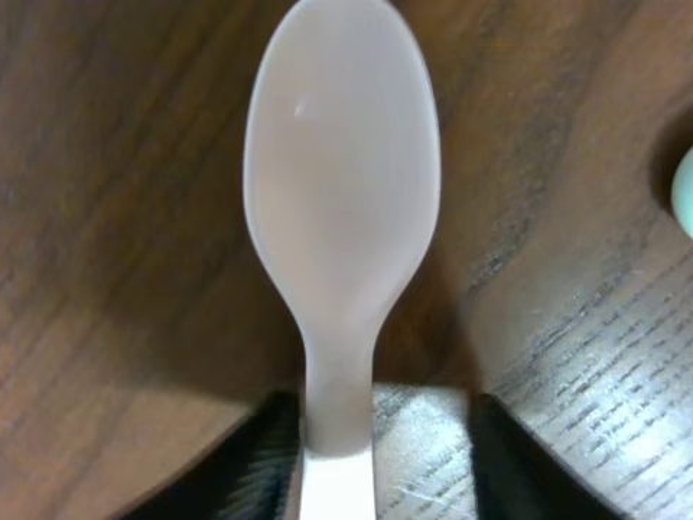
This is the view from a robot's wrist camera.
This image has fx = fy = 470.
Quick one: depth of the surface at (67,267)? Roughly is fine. 10 cm
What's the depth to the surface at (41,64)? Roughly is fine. 9 cm
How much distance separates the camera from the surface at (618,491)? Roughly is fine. 10 cm
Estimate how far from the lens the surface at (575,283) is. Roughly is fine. 9 cm
